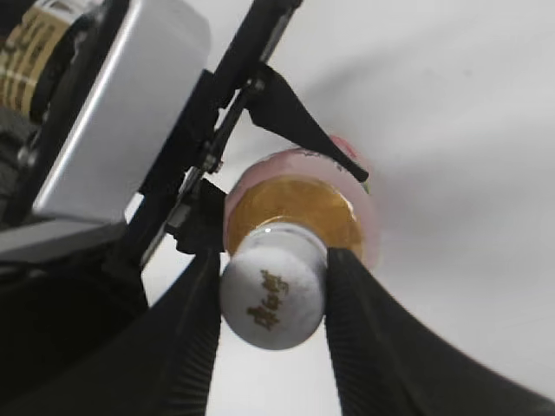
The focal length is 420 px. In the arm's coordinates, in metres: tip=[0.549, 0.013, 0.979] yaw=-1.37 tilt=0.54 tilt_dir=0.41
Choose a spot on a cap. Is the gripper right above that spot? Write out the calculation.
Cap: at (272, 286)
Going straight down, the gripper lands at: (275, 281)
Error right in the image ≈ 0.000 m
Error up in the image ≈ -0.001 m
Image right, in the arm's axes = (cos(yaw), sin(yaw)) = (cos(-1.37), sin(-1.37)) = (0.199, -0.980)
Image up, in the arm's axes = (-sin(yaw), cos(yaw)) = (0.980, 0.199)
Move = error right · image right + error up · image up = 0.000 · (0.199, -0.980) + (-0.001) · (0.980, 0.199) = (-0.001, 0.000) m
Goal = tip + move = (0.549, 0.013) + (-0.001, 0.000) = (0.548, 0.013) m
Distance to move = √((-0.001)² + 0.000²) = 0.001 m
Lined up (within 0.02 m)? 0.001 < 0.02, so yes
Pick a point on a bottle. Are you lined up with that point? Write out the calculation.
Bottle: at (296, 205)
Going straight down, the gripper lands at: (275, 281)
Error right in the image ≈ 0.004 m
Error up in the image ≈ 0.024 m
Image right, in the arm's axes = (cos(yaw), sin(yaw)) = (cos(-1.37), sin(-1.37)) = (0.199, -0.980)
Image up, in the arm's axes = (-sin(yaw), cos(yaw)) = (0.980, 0.199)
Move = error right · image right + error up · image up = 0.004 · (0.199, -0.980) + 0.024 · (0.980, 0.199) = (0.024, 0.001) m
Goal = tip + move = (0.549, 0.013) + (0.024, 0.001) = (0.573, 0.014) m
Distance to move = √(0.024² + 0.001²) = 0.024 m
Lined up (within 0.02 m)? 0.024 ≥ 0.02, so no
